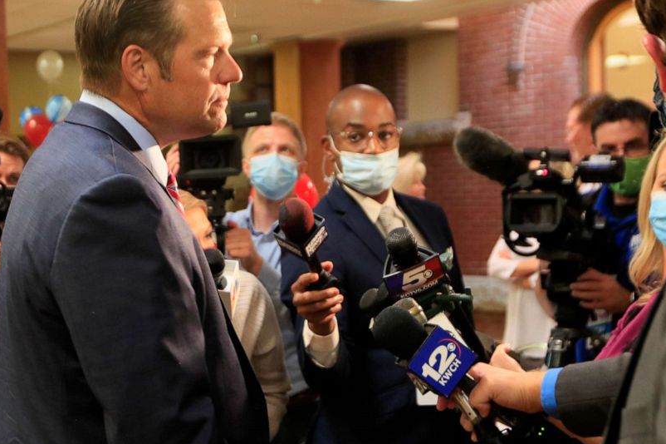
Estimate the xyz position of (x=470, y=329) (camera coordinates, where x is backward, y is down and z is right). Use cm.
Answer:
(-203, 23, 29)

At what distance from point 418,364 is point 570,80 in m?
9.05

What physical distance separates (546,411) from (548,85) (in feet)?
29.3

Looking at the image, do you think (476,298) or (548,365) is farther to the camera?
(476,298)

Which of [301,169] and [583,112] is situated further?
[583,112]

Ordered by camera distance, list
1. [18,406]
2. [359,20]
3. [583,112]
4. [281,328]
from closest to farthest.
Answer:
[18,406]
[281,328]
[583,112]
[359,20]

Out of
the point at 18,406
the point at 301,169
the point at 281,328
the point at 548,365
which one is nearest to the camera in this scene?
the point at 18,406

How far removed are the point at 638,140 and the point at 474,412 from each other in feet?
7.40

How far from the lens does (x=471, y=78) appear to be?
432 inches

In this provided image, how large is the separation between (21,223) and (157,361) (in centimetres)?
32

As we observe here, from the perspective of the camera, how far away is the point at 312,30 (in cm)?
1000

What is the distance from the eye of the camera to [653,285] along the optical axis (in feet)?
7.82

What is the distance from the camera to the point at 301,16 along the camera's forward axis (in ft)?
30.1

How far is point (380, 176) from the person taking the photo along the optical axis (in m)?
2.98

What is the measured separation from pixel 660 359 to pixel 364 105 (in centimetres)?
216

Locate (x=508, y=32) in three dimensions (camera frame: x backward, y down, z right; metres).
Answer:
(-10.56, -2.08, 1.93)

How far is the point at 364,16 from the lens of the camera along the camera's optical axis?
30.7ft

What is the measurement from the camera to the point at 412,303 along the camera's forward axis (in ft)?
5.81

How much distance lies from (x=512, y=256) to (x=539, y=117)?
6148 millimetres

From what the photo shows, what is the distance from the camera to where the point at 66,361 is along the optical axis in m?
1.50

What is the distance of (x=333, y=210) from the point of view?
113 inches

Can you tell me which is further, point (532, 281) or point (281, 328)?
point (532, 281)

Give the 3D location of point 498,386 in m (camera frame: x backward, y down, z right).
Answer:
(-1.73, 0.29, 0.30)
